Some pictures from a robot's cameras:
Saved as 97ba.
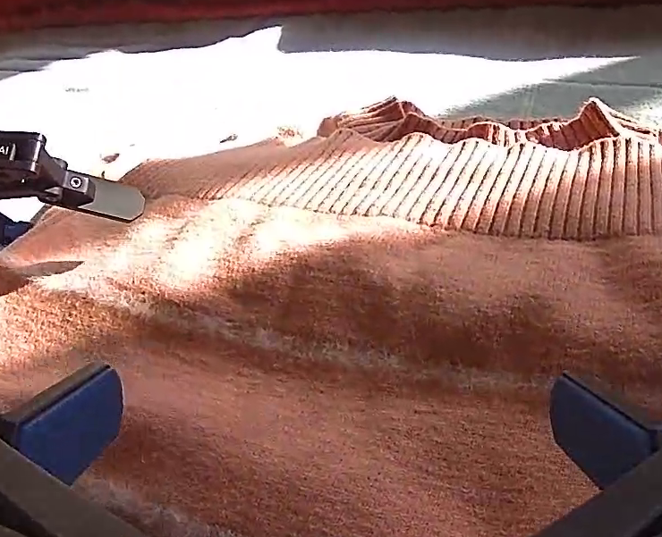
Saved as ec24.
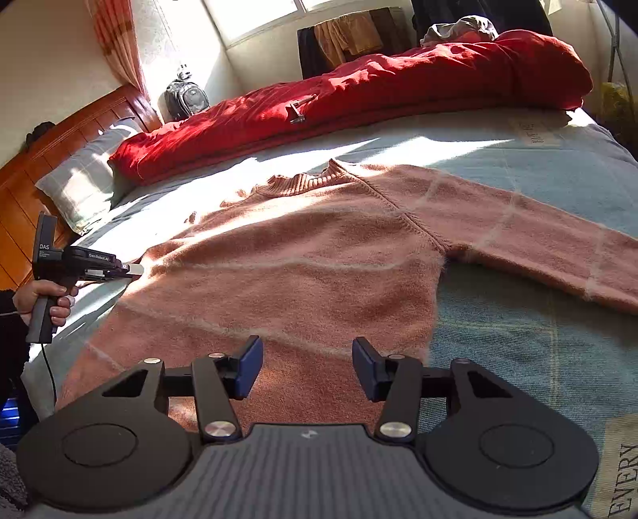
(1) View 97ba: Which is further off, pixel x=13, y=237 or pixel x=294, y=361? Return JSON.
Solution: {"estimate": "pixel x=13, y=237"}
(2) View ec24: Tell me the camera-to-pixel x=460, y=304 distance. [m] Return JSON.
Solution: {"estimate_m": 0.220}
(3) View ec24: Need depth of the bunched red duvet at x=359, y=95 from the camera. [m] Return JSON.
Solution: {"estimate_m": 0.593}
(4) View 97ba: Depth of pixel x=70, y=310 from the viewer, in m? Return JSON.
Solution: {"estimate_m": 0.299}
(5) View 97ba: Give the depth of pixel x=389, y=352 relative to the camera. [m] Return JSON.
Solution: {"estimate_m": 0.246}
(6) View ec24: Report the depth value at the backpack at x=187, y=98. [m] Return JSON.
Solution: {"estimate_m": 1.600}
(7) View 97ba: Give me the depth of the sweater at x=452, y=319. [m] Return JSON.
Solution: {"estimate_m": 0.244}
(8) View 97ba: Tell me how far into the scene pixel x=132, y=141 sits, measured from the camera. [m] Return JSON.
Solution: {"estimate_m": 0.488}
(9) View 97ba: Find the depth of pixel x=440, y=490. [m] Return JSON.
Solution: {"estimate_m": 0.202}
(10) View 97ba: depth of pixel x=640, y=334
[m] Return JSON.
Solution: {"estimate_m": 0.218}
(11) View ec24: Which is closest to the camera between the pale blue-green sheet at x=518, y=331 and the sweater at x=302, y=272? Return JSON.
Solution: {"estimate": "pale blue-green sheet"}
